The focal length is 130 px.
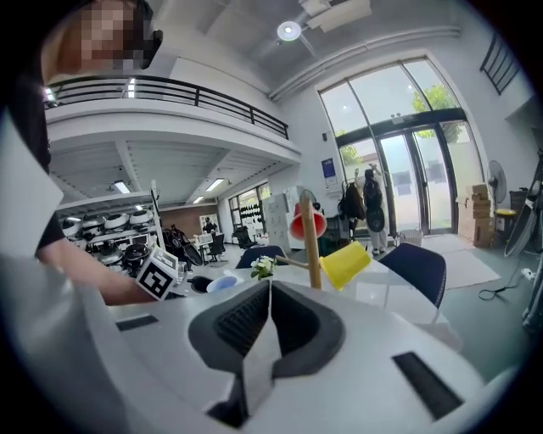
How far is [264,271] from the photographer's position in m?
0.492

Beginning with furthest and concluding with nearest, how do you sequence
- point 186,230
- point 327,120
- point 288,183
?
point 186,230 → point 288,183 → point 327,120

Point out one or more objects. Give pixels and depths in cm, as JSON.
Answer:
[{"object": "mug tree", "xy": [310, 246], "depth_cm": 21.1}]

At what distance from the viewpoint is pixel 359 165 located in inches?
103.52

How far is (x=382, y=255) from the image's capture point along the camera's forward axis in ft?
6.056

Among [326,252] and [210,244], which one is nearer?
[326,252]

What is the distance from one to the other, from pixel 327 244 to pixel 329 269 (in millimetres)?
2892

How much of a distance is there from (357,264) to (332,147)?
338.1 centimetres

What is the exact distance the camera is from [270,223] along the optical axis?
3901 millimetres

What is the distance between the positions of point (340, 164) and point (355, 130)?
964 millimetres

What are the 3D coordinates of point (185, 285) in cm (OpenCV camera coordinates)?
(-18.8, 14.4, 21.9)

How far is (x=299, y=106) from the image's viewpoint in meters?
3.070

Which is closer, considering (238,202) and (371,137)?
(371,137)

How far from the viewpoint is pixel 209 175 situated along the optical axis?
10.253 ft

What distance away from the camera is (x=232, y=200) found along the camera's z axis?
16.601 ft

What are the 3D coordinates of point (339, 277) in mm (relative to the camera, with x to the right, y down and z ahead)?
(110, 101, 189)

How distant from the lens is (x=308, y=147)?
314.0cm

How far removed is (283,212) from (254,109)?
275.1 centimetres
